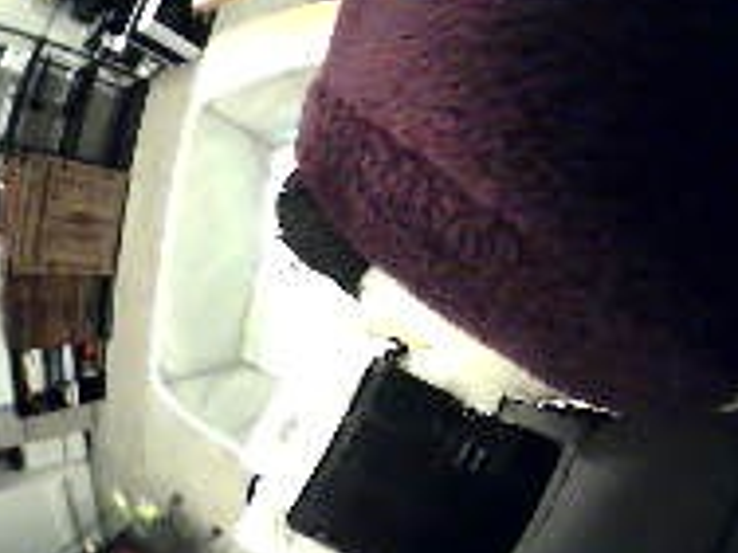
Is the point at column 119, row 492 in excess of 3.9 meters from the lens? Answer yes or no. -> no
Farther one, the point at column 56, row 402 or the point at column 111, row 409? -> I think the point at column 111, row 409.
What's the z-distance of the point at column 115, row 225 from the camera? -> Approximately 1.6 meters.
Along the optical axis, what's the offset from the point at column 80, row 56 to the point at column 80, row 402? -> It's 0.4 meters deeper.
How far does the camera sit from the point at column 127, row 343? -> Its depth is about 1.6 meters.
In the actual world, the point at column 80, row 56 is how far from the point at column 80, row 402? -> The distance is about 2.8 meters.
